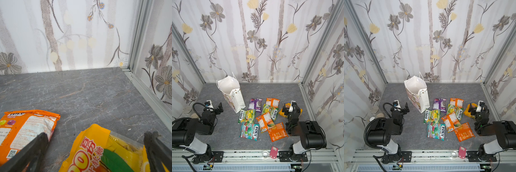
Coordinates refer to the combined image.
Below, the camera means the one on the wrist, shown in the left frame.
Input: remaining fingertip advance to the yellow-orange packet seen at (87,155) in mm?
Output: ~17 mm.
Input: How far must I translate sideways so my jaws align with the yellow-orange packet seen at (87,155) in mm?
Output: 9 mm left.
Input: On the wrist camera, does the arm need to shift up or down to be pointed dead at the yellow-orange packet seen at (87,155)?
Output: Down.
